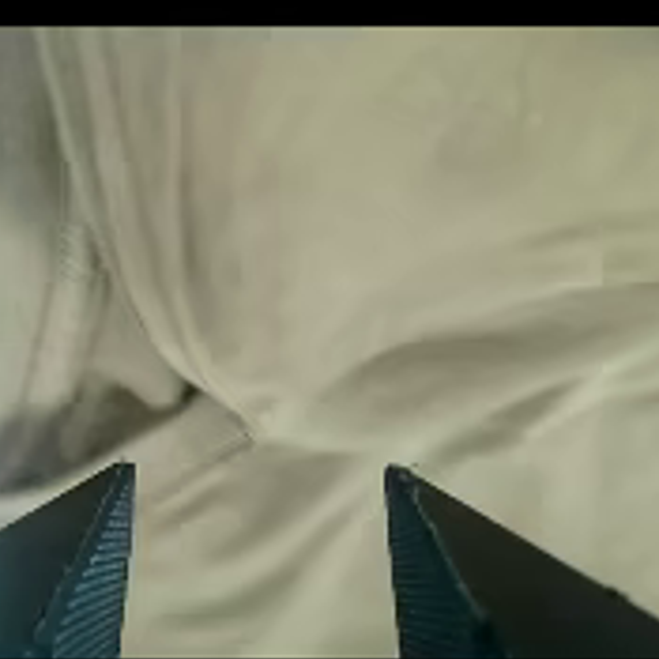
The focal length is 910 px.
- Along the viewing direction, how far away is the spot at (13, 193)?
- Its depth is about 18.1 cm.
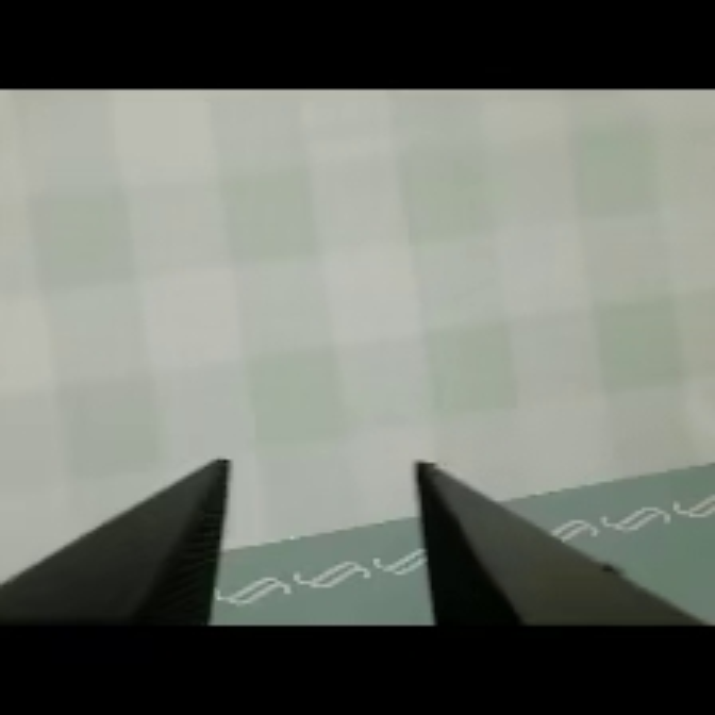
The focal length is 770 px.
- Along the viewing direction, how far away is the spot at (234, 397)?
- Its depth is about 32.2 cm.
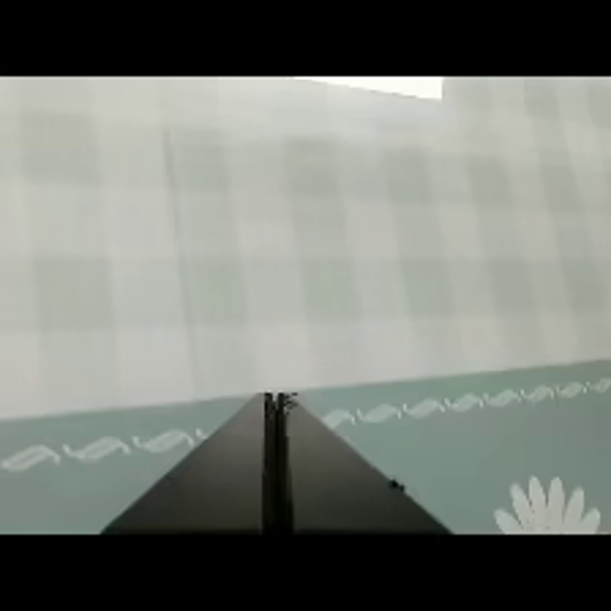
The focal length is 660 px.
- Along the viewing direction, how far away is the spot at (309, 320)?
- Its depth is about 39.2 cm.
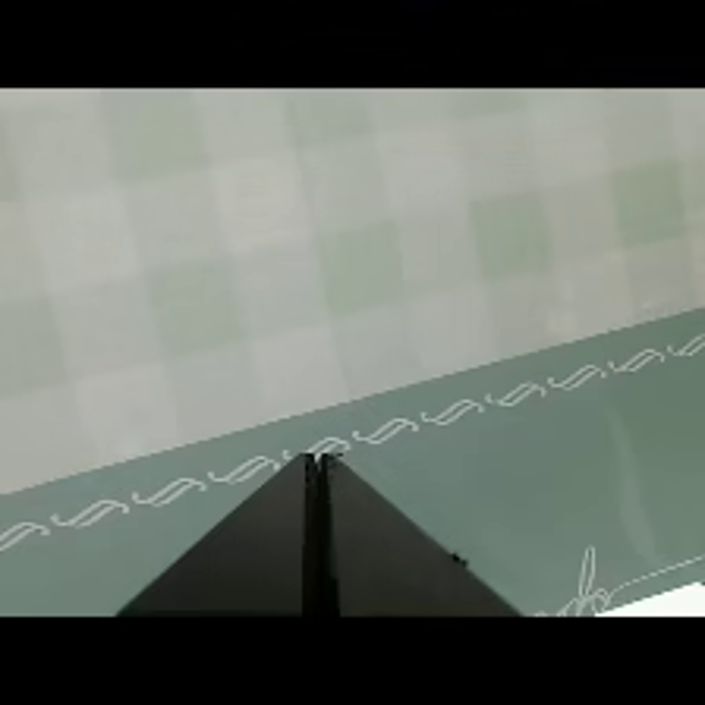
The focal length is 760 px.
- Along the viewing direction, how far away is the spot at (693, 303)?
- Its depth is about 39.4 cm.
